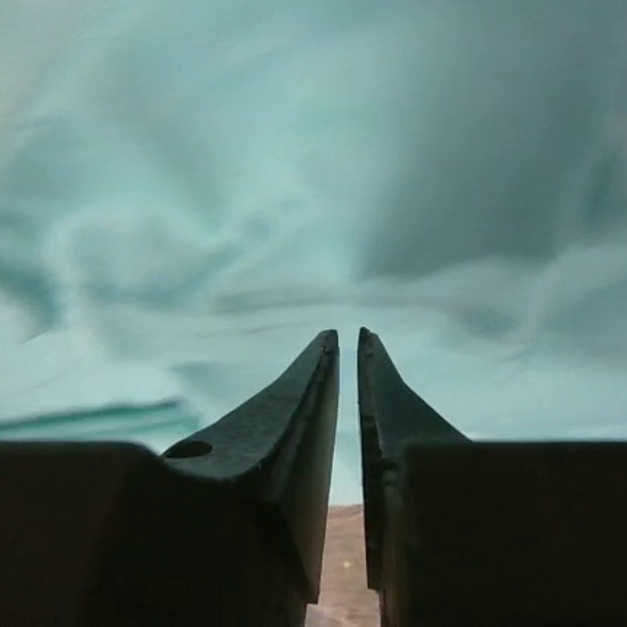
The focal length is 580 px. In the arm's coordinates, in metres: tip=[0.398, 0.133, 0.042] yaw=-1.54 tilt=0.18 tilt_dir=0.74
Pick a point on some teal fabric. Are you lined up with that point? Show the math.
Teal fabric: pixel (509, 149)
Going straight down, the gripper lands at: (359, 283)
Offset right in the image ~ 0.036 m
Offset up in the image ~ 0.046 m
Image right, in the arm's axes = (cos(yaw), sin(yaw)) = (cos(-1.54), sin(-1.54)) = (0.031, -1.000)
Image up, in the arm's axes = (-sin(yaw), cos(yaw)) = (1.000, 0.031)
Move = offset right * image right + offset up * image up = 0.036 * (0.031, -1.000) + 0.046 * (1.000, 0.031) = (0.047, -0.035) m
Target = tip + move = (0.398, 0.133) + (0.047, -0.035) = (0.445, 0.098) m
Distance to move = sqrt(0.047**2 + (-0.035)**2) = 0.059 m
Lined up (within 0.02 m)? 0.059 >= 0.02, so no
